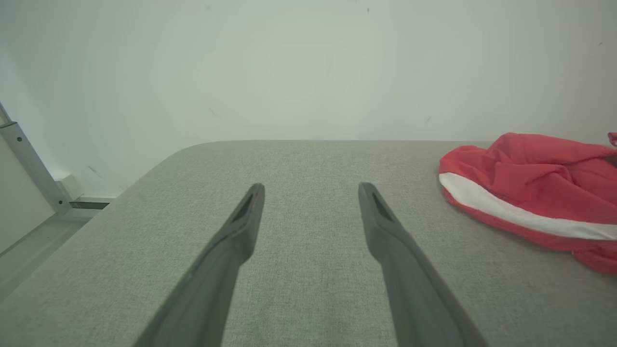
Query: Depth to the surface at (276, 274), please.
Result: 21.9 centimetres
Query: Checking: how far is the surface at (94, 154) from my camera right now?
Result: 72.9 centimetres
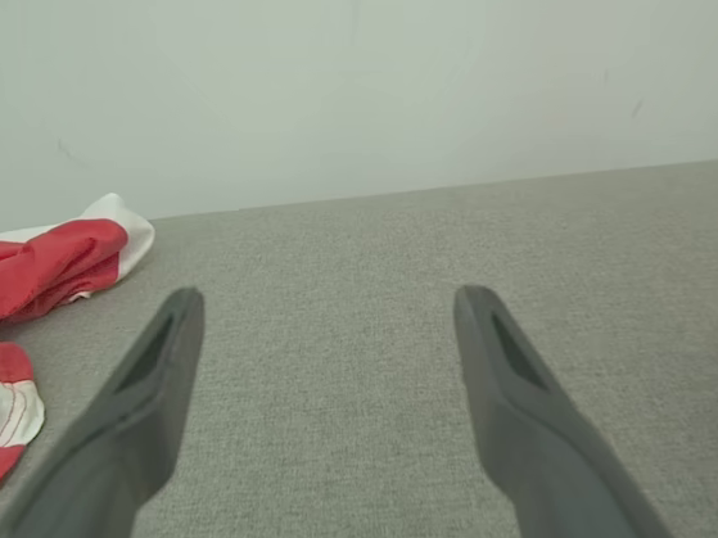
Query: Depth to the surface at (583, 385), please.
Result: 27.1 centimetres
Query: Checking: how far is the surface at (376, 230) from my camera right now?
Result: 42.3 centimetres
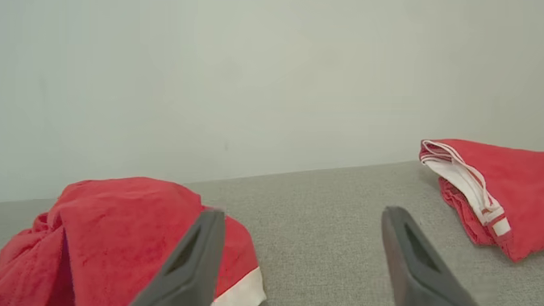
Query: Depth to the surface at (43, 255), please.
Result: 24.7 centimetres
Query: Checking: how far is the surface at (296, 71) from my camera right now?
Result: 63.8 centimetres
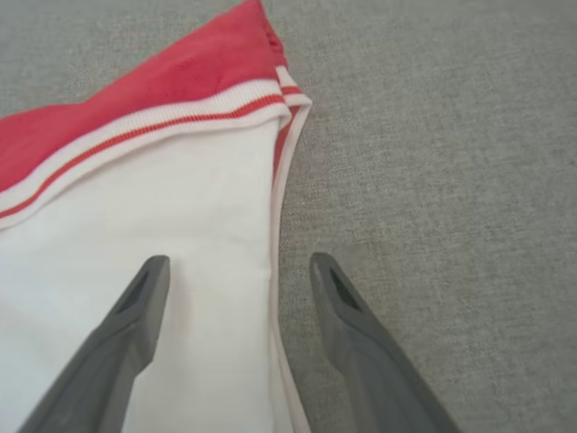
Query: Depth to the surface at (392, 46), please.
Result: 15.6 centimetres
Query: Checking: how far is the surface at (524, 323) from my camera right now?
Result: 10.5 centimetres
